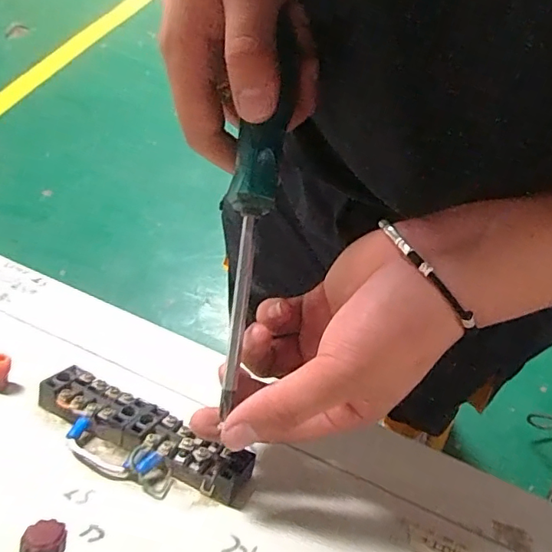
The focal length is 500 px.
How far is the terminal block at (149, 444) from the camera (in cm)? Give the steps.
Edge pixels: (39, 384), (246, 486)
Actual size ≈ 11.9 cm
Size in pixels = √((246 − 39)² + (486 − 384)²) = 231 px
Distance from the camera = focal length × actual size ÷ size in pixels = 500 × 11.9 ÷ 231 = 25.8 cm
